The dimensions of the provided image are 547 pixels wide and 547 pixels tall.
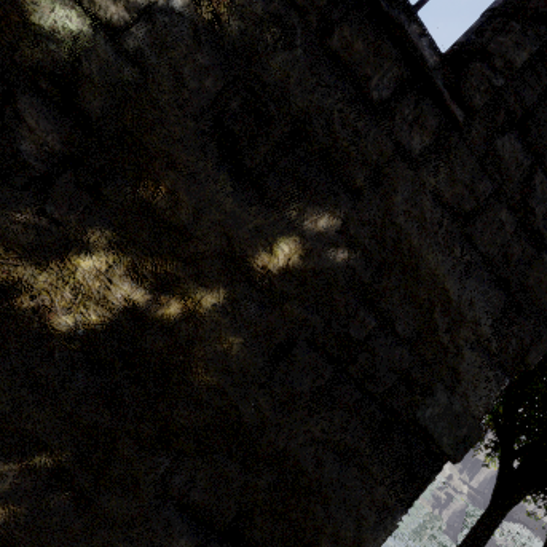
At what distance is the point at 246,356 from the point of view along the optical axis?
3102 millimetres

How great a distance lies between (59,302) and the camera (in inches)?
107

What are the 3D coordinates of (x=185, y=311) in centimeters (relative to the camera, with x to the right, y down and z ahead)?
(-46, 20, 292)

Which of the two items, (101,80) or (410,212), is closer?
(101,80)

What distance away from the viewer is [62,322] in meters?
2.75

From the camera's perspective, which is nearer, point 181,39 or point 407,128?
point 181,39

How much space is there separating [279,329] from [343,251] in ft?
2.01

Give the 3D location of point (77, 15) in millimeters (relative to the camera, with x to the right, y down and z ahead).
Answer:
(-887, -1199, 2433)

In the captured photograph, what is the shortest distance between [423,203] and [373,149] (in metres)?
0.51

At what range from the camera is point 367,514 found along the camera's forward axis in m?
3.69

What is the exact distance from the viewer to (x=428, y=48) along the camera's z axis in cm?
296

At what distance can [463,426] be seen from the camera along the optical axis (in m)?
3.77

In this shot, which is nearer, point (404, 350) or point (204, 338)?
point (204, 338)

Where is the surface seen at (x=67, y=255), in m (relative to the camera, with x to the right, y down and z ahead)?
(-0.99, -0.10, 2.68)

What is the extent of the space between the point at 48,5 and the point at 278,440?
2.65 metres

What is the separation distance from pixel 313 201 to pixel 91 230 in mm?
1185

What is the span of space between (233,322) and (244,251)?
1.39 feet

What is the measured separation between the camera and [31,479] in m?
2.91

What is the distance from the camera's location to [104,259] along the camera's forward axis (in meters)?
2.73

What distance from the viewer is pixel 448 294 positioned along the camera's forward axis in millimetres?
3453

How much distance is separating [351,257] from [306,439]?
1.22 meters

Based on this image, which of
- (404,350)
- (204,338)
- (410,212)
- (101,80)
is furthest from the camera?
(404,350)

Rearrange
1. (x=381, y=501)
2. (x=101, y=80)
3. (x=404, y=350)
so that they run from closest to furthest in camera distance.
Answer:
(x=101, y=80) < (x=404, y=350) < (x=381, y=501)
